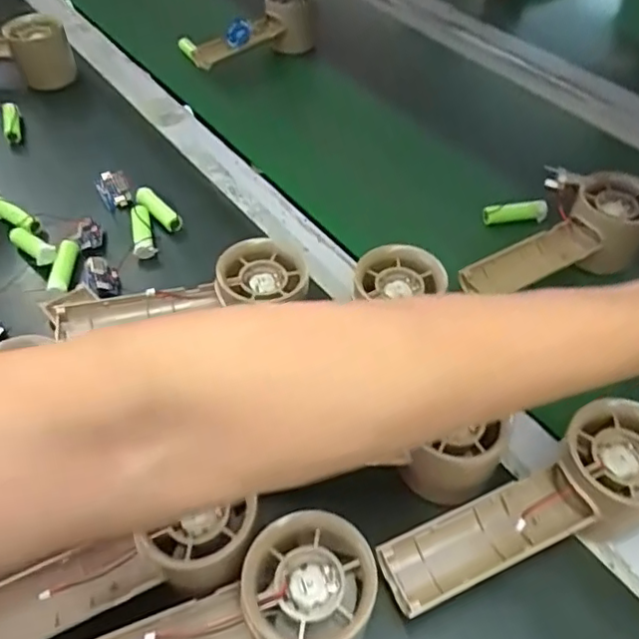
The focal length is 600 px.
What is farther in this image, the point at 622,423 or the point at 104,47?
the point at 104,47

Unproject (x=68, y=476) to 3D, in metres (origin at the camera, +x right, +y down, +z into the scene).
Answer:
(-0.073, 0.046, 0.176)

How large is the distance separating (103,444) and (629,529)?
0.271m

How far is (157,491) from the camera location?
195 millimetres

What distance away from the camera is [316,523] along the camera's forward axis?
10.78 inches

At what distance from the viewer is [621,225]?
16.52 inches

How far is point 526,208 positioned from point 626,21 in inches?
32.86

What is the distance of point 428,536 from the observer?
11.60 inches

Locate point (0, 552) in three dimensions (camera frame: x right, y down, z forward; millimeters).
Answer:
(-91, 67, 172)

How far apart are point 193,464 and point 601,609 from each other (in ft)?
1.048

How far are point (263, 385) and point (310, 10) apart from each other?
56.6 centimetres

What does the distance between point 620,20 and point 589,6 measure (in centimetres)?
21.5

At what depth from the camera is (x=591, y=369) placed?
0.246 metres

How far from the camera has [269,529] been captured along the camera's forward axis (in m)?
0.267

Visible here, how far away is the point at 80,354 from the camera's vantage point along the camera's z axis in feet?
0.608

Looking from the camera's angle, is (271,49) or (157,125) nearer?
(157,125)

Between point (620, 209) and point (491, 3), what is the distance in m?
0.616

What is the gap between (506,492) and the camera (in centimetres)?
30.7

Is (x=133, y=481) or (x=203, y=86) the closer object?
(x=133, y=481)

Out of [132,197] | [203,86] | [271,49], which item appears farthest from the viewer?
[203,86]

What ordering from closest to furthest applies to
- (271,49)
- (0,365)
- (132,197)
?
(0,365) → (132,197) → (271,49)

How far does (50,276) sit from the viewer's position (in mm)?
448

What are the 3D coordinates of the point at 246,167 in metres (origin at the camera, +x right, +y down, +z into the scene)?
(-0.065, -0.134, 0.529)
